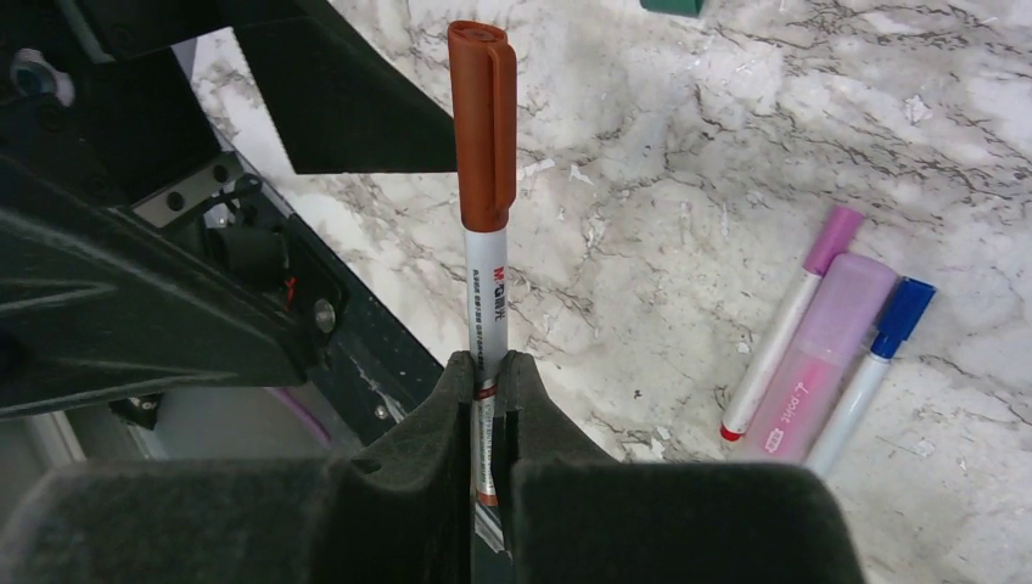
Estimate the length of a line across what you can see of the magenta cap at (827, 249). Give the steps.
Actual size ≈ 3.1 cm
Edge pixels: (814, 274), (851, 209)
Size in pixels = √((851 − 814)² + (274 − 209)²) = 75 px
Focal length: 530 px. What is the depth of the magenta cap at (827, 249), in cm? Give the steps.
Distance = focal length × actual size / size in pixels = 530 × 3.1 / 75 = 21.9 cm
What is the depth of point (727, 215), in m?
0.259
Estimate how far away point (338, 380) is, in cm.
47.3
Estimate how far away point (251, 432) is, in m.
0.598
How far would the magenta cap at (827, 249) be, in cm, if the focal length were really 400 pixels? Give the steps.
Distance = focal length × actual size / size in pixels = 400 × 3.1 / 75 = 16.5 cm
